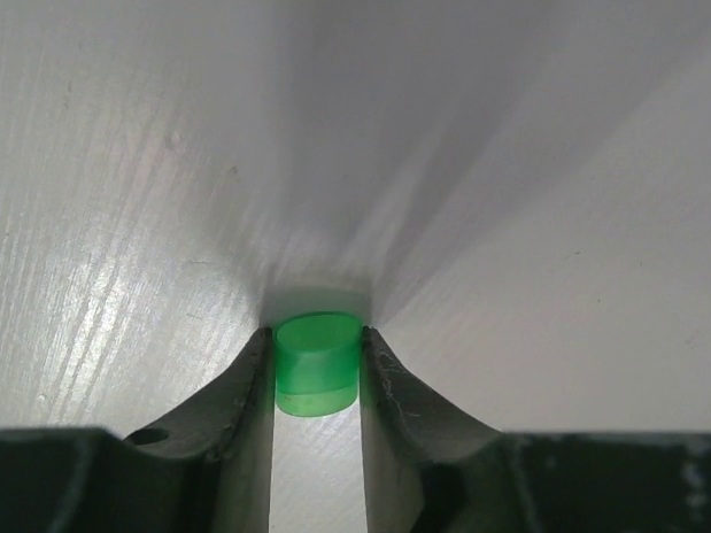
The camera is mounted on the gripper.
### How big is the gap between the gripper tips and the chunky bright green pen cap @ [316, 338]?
Approx. 1.2 centimeters

